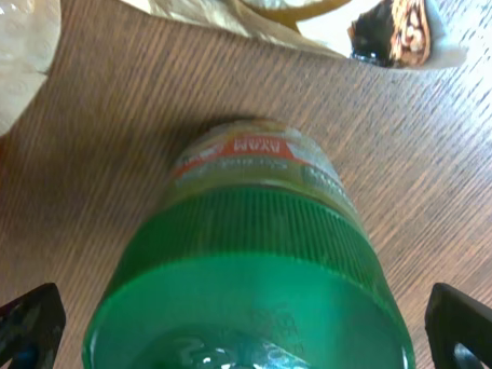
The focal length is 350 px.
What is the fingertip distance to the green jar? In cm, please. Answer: 3.9 cm, roughly.
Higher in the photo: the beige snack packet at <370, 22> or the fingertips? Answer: In the photo, the beige snack packet at <370, 22> appears higher than the fingertips.
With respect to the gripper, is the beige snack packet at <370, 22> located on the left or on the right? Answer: It's right for the beige snack packet at <370, 22>.
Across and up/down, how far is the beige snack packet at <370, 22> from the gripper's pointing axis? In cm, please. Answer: Shift 3.2 cm right and 6.9 cm up.
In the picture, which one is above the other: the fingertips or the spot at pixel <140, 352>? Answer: The fingertips appear above the spot at pixel <140, 352> in the picture.
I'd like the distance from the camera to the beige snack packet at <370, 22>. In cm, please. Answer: Roughly 9.2 cm.
